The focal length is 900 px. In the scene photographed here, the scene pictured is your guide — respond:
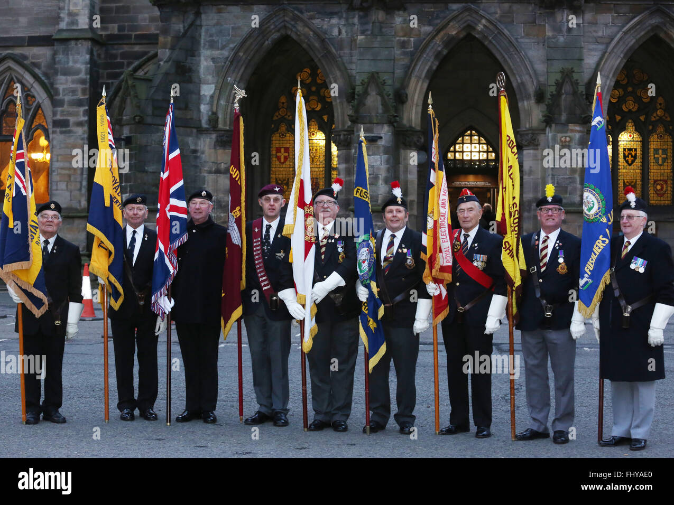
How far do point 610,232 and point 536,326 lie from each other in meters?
0.95

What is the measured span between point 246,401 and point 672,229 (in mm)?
16384

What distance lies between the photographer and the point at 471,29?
19.4 meters

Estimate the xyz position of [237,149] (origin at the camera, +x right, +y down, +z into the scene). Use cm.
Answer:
(-91, -94, 817)

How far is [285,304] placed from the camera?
300 inches

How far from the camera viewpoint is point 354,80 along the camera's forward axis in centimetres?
1936

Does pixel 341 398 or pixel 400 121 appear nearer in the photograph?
pixel 341 398

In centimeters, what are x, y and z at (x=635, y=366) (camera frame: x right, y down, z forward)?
(220, 84, 659)

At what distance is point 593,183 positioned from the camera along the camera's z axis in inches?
282

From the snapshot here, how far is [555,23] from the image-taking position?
62.6 ft

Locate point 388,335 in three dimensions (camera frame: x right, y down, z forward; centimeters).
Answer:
(43, 69, 745)

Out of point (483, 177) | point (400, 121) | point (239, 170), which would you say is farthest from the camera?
point (483, 177)

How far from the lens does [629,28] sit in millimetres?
19357

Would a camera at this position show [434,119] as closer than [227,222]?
Yes

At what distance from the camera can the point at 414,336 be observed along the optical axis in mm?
7396

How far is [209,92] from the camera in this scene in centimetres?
1981

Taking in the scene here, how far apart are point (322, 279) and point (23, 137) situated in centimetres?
293

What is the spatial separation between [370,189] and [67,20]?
9055mm

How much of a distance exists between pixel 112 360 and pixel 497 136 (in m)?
14.5

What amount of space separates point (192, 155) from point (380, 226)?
4.52 m

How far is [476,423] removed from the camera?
23.2ft

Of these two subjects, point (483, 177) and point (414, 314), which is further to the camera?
point (483, 177)

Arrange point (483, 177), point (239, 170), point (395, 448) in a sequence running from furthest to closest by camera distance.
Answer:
point (483, 177)
point (239, 170)
point (395, 448)
